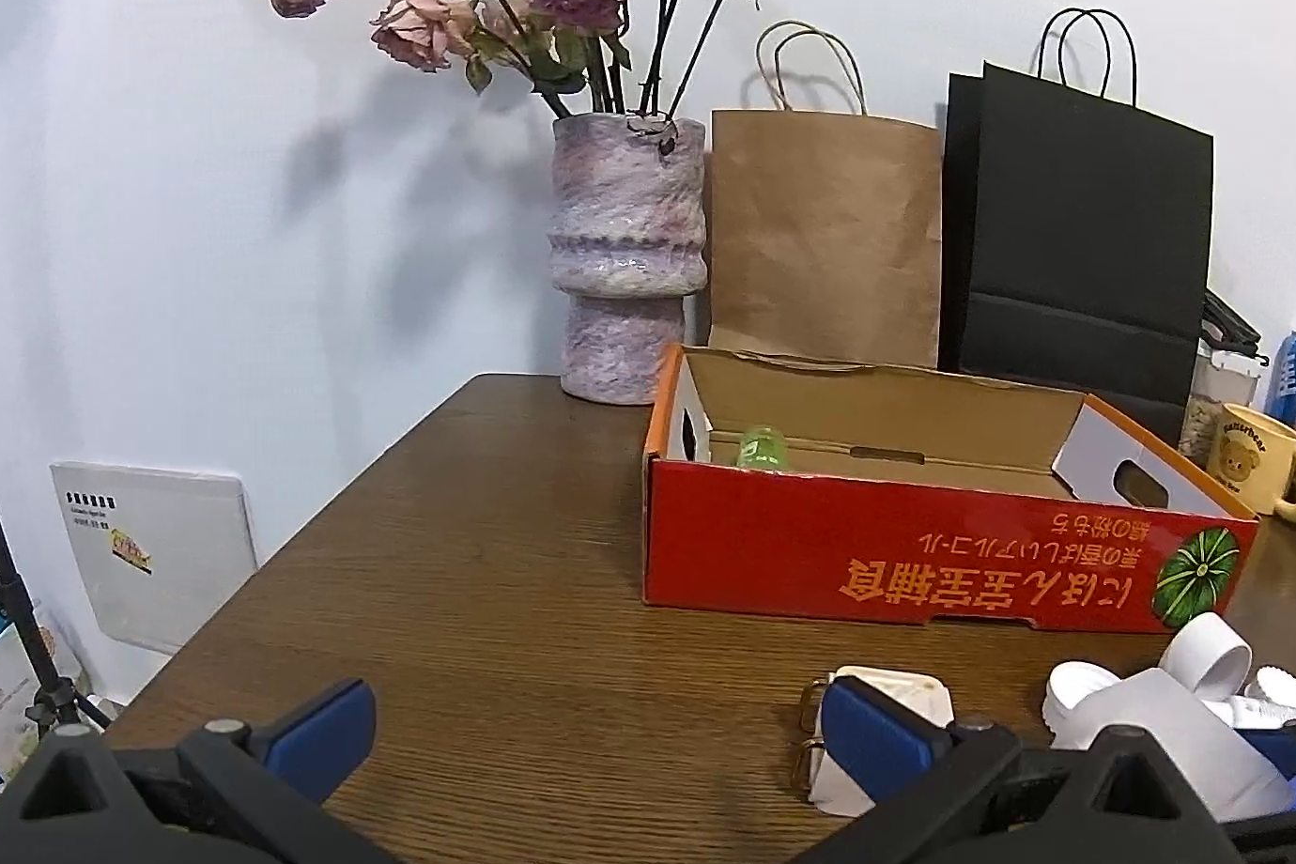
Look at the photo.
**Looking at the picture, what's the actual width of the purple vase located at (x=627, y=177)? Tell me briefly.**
In reality, the purple vase located at (x=627, y=177) is 12.2 centimetres wide.

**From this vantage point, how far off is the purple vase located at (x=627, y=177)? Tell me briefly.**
The depth of the purple vase located at (x=627, y=177) is 48.9 centimetres.

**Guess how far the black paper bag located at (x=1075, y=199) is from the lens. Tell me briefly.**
From the lens, the black paper bag located at (x=1075, y=199) is about 44.1 centimetres away.

